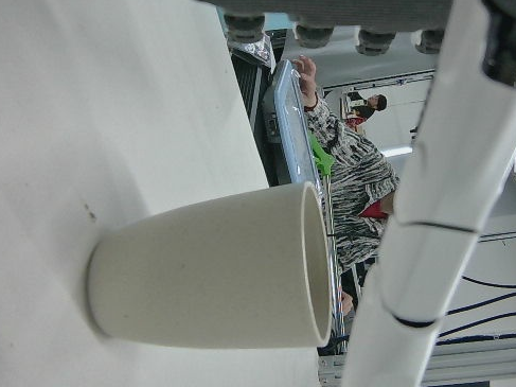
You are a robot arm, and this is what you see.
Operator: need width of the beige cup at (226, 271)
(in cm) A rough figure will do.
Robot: 7
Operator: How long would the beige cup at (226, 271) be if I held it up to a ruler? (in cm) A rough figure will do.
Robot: 12
